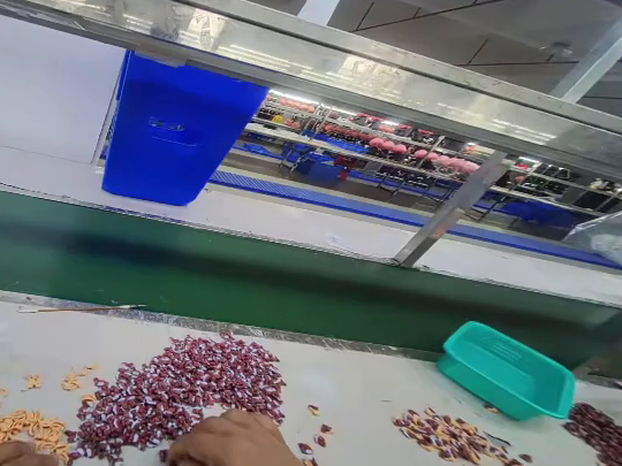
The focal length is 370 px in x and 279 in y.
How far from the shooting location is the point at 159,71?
0.733m

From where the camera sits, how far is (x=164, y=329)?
1.608 ft

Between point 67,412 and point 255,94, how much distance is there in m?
0.883

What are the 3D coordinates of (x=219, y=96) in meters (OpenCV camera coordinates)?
(-0.198, -0.428, 0.835)

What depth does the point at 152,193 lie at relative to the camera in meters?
0.919

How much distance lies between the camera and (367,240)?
1.369 metres

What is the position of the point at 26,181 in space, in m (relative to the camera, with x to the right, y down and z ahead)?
(-0.653, -0.160, 0.705)

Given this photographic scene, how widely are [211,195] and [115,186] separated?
420 mm

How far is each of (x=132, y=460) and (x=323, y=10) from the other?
0.618 metres

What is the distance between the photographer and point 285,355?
1.891 feet

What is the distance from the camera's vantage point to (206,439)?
31.1 cm

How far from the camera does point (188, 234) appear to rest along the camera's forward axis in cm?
85.0

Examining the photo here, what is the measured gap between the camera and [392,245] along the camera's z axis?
56.11 inches

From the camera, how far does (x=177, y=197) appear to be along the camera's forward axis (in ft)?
3.167

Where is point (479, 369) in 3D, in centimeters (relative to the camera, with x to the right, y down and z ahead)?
(23.6, 27.7, 73.3)
